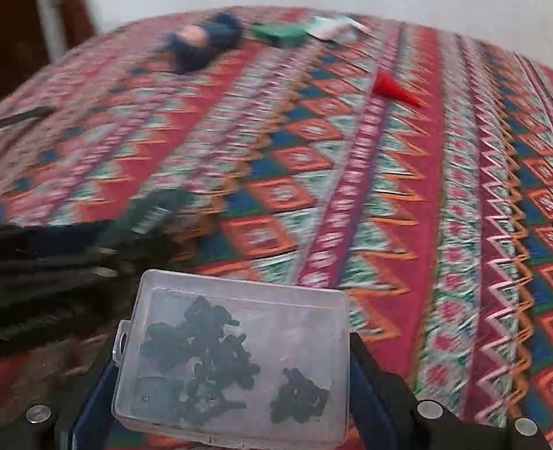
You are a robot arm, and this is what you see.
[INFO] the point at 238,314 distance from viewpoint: 10.8cm.
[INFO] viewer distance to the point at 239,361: 10.0cm.
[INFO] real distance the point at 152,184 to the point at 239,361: 20.1cm.
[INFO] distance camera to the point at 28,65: 117.8cm.
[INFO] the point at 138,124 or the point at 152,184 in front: The point at 152,184.
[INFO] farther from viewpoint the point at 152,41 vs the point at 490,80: The point at 152,41.
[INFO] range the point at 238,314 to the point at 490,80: 44.7cm.
